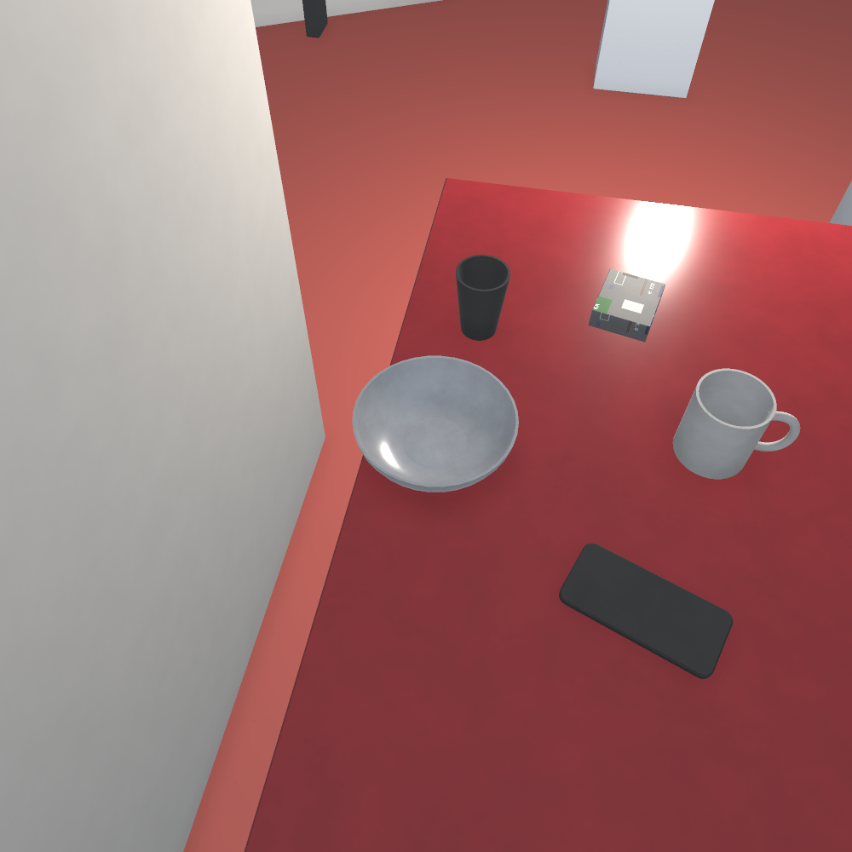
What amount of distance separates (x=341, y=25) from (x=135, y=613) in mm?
2863

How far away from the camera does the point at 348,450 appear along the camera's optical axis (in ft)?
5.909

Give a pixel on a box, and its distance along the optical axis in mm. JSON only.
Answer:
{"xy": [626, 305], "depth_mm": 963}

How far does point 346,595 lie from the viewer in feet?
2.457

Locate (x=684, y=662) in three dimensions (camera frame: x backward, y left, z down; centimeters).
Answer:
(-70.0, -24.1, 22.0)

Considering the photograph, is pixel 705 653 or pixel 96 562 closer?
pixel 705 653

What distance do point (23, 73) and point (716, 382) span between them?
0.725 metres

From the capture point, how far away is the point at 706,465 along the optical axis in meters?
0.821

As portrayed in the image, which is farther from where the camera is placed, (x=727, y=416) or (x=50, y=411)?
(x=727, y=416)

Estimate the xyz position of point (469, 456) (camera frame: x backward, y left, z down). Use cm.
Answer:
(-84.6, -4.9, 3.4)

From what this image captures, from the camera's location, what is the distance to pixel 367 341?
6.628 feet

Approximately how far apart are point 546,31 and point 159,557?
9.452 feet

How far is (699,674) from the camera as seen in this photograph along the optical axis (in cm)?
69.4

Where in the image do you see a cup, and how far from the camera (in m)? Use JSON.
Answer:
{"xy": [479, 302], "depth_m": 0.899}

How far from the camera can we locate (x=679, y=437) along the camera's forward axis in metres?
0.840

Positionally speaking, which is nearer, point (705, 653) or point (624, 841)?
point (624, 841)

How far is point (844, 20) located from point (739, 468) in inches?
127.51

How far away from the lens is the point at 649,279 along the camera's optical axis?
3.255 ft

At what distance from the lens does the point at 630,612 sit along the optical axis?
2.396 feet
